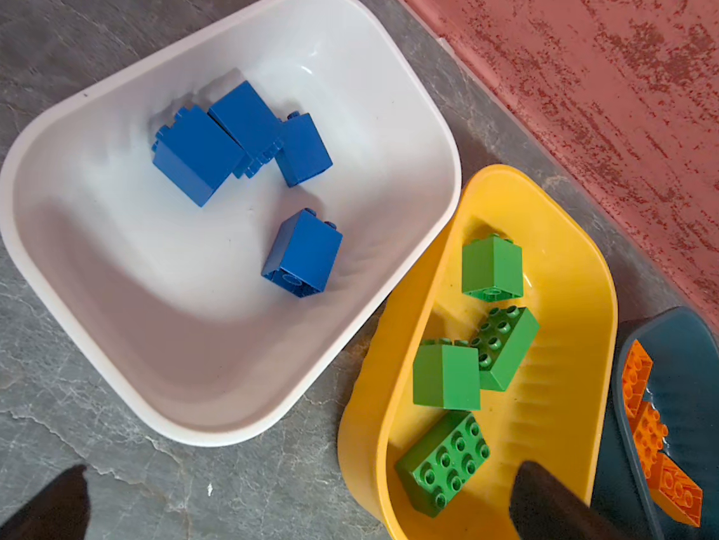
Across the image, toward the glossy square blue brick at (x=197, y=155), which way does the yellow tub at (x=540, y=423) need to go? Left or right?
left

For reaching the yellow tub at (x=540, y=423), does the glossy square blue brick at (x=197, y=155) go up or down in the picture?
down

